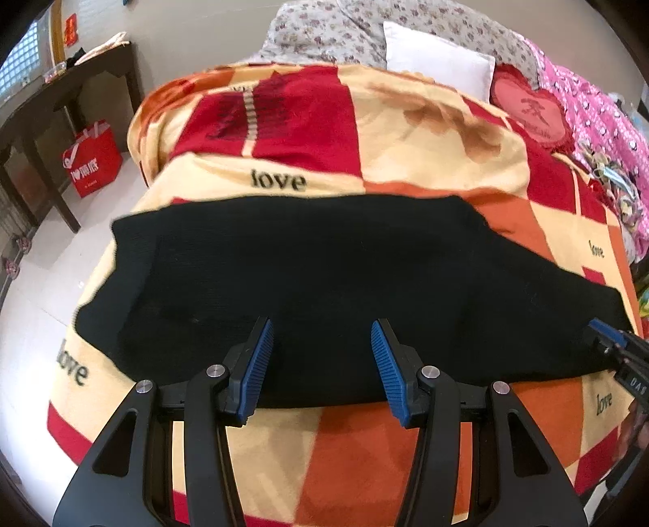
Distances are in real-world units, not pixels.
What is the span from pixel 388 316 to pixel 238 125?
0.286 metres

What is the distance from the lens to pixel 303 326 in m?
0.132

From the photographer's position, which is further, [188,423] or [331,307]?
[331,307]

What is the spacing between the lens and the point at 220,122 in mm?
271

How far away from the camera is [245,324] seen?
131 mm

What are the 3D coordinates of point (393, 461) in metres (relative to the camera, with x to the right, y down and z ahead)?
(0.041, 0.112, 0.107)

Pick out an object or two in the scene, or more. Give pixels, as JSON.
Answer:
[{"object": "white pillow", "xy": [438, 61]}, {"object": "red heart cushion", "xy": [531, 109]}, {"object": "dark wooden table", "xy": [53, 106]}, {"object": "red bag", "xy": [93, 158]}]

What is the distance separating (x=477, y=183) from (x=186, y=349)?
32.8 cm

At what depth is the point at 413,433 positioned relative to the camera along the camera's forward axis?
0.116 meters

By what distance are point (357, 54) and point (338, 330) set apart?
0.873 metres

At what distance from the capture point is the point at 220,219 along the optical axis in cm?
16.0

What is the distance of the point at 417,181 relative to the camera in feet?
0.791

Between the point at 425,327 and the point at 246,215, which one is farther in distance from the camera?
the point at 246,215

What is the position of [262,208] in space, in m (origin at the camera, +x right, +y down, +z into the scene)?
(-0.040, -0.039, 0.164)

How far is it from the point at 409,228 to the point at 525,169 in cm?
26.2

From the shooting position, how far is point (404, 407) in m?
0.065

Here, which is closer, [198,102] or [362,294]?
[362,294]

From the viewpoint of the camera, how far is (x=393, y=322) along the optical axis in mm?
134
